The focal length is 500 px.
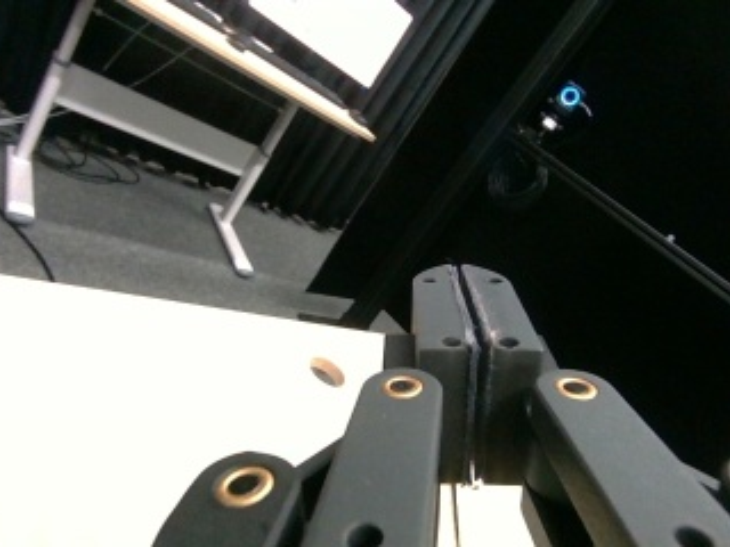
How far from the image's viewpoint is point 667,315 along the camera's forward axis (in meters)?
1.267

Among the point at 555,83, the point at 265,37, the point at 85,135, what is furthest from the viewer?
the point at 85,135

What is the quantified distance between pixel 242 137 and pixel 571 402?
2385 mm

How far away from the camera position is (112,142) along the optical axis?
2.247 meters

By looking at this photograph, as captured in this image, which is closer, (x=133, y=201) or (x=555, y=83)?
(x=555, y=83)

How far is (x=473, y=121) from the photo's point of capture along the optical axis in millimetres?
1642

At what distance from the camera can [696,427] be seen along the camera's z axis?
1.180m

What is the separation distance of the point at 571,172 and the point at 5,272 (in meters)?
1.597

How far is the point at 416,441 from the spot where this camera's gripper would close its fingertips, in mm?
57

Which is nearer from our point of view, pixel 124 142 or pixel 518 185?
pixel 518 185

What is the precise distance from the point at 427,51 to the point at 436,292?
2.665m

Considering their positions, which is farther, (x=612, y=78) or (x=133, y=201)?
(x=133, y=201)

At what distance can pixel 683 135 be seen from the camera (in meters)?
1.308

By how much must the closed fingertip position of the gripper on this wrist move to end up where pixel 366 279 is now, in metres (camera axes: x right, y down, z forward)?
(-0.011, 0.015, 1.790)

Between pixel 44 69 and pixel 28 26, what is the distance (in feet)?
0.483

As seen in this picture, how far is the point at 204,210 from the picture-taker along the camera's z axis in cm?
230.4

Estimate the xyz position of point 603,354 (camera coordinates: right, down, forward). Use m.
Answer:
(0.698, 0.238, 1.385)

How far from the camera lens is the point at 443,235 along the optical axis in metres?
1.860

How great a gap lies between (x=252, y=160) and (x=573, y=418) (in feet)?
7.165

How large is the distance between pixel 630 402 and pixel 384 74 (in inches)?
75.01

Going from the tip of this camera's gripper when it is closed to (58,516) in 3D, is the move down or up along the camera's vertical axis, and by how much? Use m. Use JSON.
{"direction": "down", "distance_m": 0.134}

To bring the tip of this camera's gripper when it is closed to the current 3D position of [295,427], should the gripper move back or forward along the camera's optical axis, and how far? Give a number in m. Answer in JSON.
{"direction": "forward", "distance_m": 0.363}

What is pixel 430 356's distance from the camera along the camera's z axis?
79 mm

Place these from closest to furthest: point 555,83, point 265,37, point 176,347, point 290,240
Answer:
1. point 176,347
2. point 555,83
3. point 265,37
4. point 290,240

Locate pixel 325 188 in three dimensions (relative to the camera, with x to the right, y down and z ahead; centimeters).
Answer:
(-21.0, -46.6, 273.9)

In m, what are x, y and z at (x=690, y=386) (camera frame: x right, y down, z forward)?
(0.844, 0.294, 1.204)

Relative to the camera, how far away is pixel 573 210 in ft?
4.997
